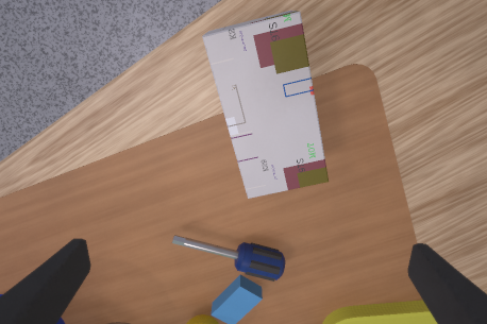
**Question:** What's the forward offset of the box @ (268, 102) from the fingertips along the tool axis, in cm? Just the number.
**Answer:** 11

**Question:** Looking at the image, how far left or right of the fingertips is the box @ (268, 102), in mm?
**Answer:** 11 right

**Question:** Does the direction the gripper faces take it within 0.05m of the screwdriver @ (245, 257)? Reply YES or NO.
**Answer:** NO

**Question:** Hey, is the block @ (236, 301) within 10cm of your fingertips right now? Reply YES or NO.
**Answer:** NO

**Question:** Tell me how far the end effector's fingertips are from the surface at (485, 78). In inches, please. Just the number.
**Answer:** 9

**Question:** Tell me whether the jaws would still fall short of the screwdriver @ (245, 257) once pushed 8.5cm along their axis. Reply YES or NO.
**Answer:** YES

